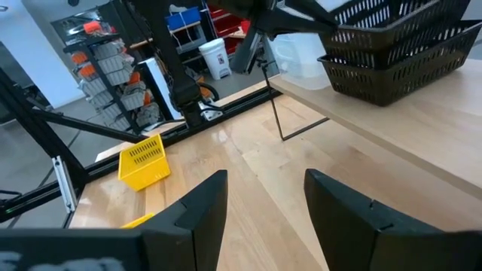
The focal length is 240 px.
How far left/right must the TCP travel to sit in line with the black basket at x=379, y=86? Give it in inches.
5.5 in right
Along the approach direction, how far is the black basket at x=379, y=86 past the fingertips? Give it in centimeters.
17.1 cm
